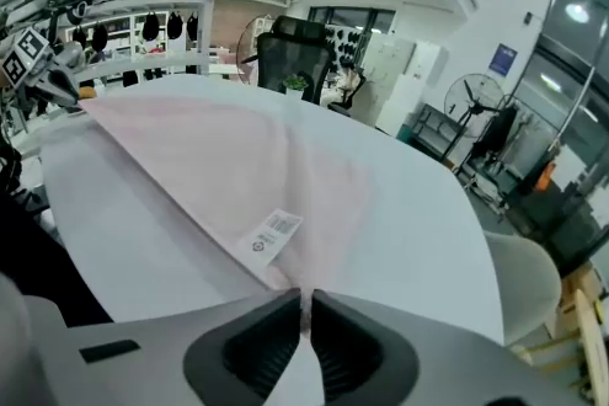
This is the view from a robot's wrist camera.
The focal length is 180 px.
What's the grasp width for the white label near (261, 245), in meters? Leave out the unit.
0.032
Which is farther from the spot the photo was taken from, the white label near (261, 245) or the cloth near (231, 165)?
cloth
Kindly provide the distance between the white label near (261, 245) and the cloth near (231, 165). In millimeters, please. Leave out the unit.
131
